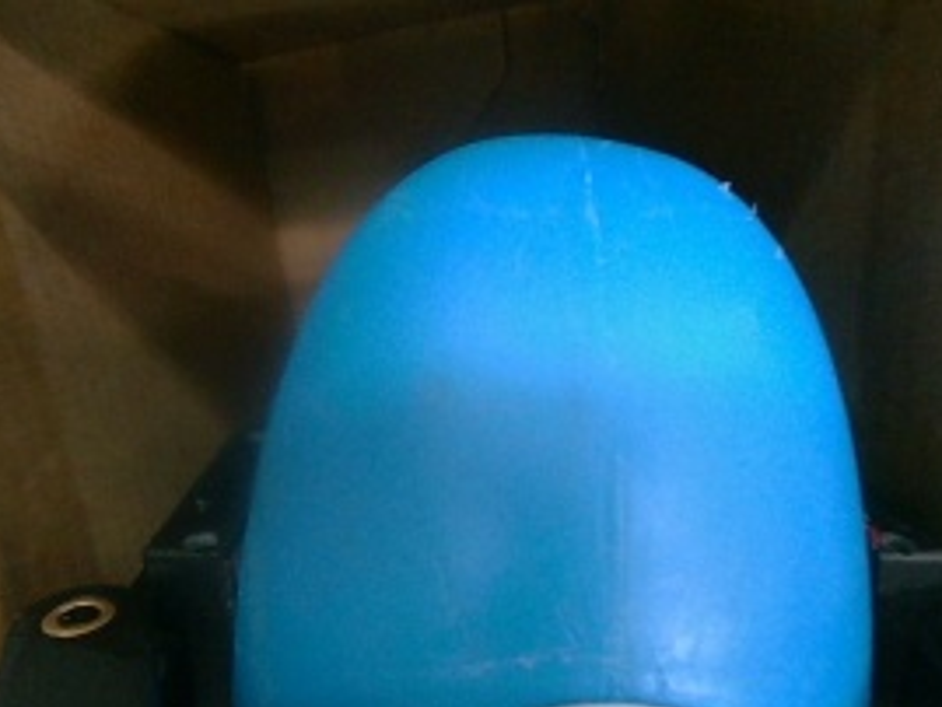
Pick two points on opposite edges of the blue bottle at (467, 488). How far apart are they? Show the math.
Physical size ≈ 5.9 cm
Endpoints: (253, 488), (859, 488)
Apparent size = 859 - 253 = 606 px
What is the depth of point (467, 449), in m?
0.067
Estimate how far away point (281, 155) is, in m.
0.212
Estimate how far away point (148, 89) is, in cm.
14.2
